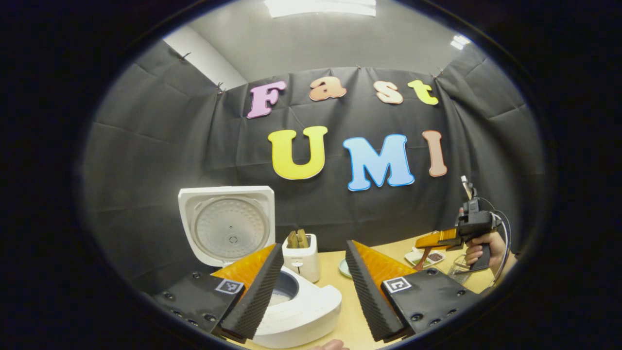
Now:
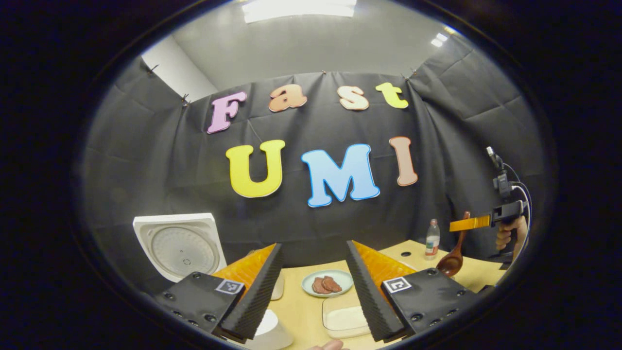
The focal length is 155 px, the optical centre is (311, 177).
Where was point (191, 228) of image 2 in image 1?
[248, 200]
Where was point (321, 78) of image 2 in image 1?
[357, 72]
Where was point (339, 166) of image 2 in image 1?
[378, 153]
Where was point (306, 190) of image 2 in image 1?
[347, 174]
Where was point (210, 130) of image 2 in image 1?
[250, 115]
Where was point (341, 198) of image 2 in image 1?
[379, 183]
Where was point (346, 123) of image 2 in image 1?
[383, 115]
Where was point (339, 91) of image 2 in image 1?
[375, 85]
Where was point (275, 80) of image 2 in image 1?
[313, 72]
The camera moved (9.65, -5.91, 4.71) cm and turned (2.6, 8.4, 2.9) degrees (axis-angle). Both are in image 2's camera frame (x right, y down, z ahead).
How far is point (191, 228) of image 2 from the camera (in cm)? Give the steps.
Same point in image 1: (248, 200)
Lens distortion: too large to triangulate
Depth: about 29.1 cm
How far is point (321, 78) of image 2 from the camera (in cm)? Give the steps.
Same point in image 1: (357, 72)
Lens distortion: too large to triangulate
Depth: about 91.0 cm
